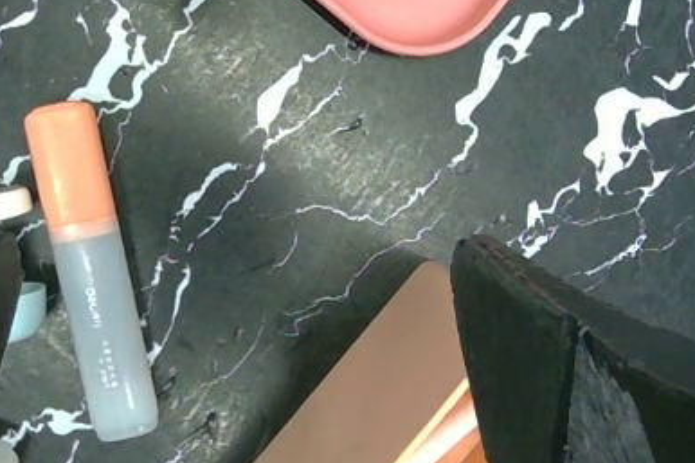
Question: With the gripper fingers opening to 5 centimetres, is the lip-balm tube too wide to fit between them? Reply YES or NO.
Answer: NO

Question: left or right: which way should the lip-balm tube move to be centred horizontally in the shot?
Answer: right

